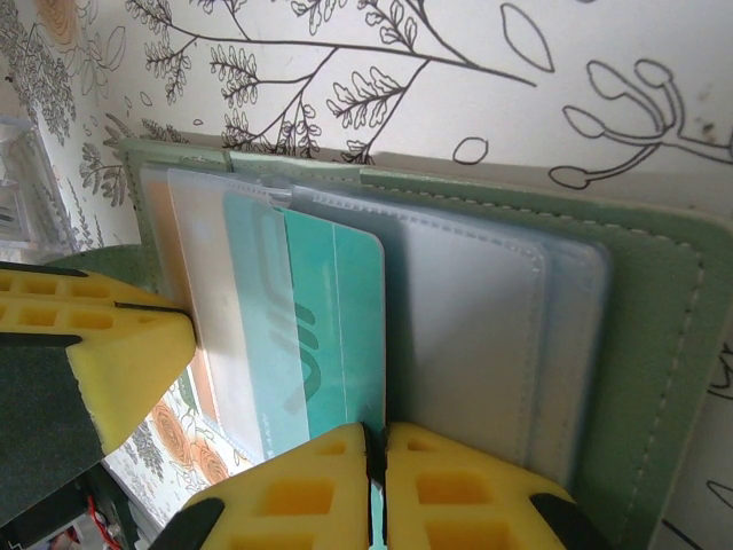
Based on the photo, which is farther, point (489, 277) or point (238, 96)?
point (238, 96)

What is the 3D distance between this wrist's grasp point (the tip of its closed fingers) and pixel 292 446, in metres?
0.034

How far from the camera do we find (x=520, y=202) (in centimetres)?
6.6

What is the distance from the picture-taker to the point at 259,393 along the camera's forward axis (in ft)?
0.403

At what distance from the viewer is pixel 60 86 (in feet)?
0.587

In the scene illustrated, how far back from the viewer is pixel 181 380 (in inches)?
7.04

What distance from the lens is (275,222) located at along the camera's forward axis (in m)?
0.093

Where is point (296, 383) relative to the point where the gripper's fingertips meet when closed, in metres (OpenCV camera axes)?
(-0.019, -0.010, 0.013)

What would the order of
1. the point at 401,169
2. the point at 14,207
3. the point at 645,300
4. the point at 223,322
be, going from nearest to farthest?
the point at 645,300, the point at 401,169, the point at 223,322, the point at 14,207

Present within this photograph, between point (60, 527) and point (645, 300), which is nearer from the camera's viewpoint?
point (645, 300)

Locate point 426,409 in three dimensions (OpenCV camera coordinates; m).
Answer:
(0.010, 0.025, 0.083)

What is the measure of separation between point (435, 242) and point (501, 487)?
0.123ft

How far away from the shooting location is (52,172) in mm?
220

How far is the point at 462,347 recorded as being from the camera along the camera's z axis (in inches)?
2.86

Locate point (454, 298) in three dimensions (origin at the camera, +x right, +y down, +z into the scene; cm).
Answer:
(1.3, 0.4, 7.1)

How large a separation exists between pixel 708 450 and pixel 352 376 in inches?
2.28

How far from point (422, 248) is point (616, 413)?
0.038 metres

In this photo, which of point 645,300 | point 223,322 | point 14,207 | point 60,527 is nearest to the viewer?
point 645,300

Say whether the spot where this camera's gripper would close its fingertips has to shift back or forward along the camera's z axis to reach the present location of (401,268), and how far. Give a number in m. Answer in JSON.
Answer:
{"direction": "back", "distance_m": 0.017}

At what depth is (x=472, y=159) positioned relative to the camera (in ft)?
0.233

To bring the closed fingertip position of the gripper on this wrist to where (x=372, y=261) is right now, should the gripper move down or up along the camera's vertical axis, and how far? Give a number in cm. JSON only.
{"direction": "up", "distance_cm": 3.8}

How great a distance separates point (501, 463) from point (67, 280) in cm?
13.4

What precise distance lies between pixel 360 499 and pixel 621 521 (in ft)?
0.140

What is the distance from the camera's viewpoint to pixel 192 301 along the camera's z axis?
13.7cm

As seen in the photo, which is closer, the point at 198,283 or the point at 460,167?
the point at 460,167

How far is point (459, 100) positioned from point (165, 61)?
0.093 metres

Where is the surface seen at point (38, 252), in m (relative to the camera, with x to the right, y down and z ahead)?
(-0.170, -0.011, 0.226)
